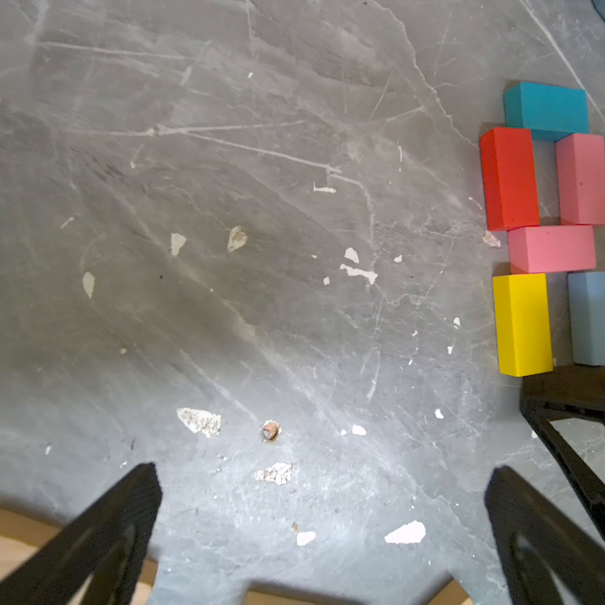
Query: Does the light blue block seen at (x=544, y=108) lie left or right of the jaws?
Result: To grasp the light blue block seen at (x=544, y=108), the jaws have to slide right.
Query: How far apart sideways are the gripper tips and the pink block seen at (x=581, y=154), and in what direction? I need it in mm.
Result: The lateral move that lines the hand up with the pink block seen at (x=581, y=154) is 187 mm right.
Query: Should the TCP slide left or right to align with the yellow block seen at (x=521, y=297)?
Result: To bring the tool in line with the yellow block seen at (x=521, y=297), nudge it right.
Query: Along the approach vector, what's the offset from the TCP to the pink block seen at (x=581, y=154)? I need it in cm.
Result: The gripper's remaining advance to be level with the pink block seen at (x=581, y=154) is 19.1 cm.
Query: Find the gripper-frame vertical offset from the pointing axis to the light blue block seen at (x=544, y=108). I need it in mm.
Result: The up/down offset of the light blue block seen at (x=544, y=108) from the tool axis, in the gripper's own frame, is 89 mm up.
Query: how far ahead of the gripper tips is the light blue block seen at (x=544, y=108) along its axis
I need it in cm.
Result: Along the tool axis, the light blue block seen at (x=544, y=108) sits beyond the tool tip by 19.6 cm.
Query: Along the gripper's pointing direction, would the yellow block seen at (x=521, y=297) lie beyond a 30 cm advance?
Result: nope
